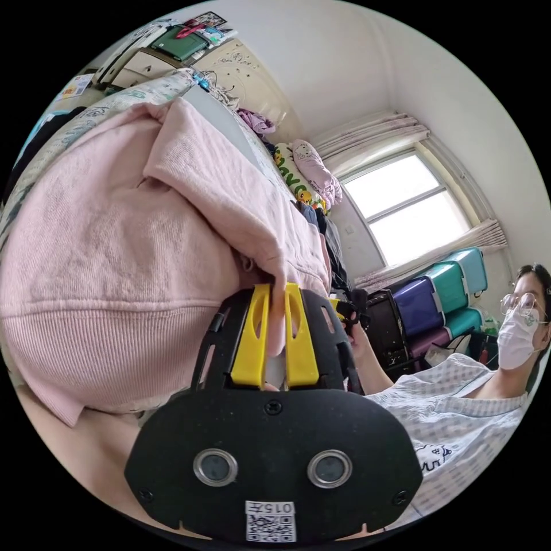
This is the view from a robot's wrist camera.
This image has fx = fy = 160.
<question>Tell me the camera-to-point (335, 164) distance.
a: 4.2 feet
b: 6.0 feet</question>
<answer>b: 6.0 feet</answer>
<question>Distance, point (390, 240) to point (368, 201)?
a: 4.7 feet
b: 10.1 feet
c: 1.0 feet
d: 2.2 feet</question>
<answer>d: 2.2 feet</answer>
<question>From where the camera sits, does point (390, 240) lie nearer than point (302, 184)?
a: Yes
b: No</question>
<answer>b: No</answer>
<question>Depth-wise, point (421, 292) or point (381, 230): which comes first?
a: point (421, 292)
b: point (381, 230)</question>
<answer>a: point (421, 292)</answer>
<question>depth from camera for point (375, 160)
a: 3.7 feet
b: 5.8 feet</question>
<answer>b: 5.8 feet</answer>
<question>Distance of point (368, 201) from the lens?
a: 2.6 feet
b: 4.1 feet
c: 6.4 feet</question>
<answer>c: 6.4 feet</answer>
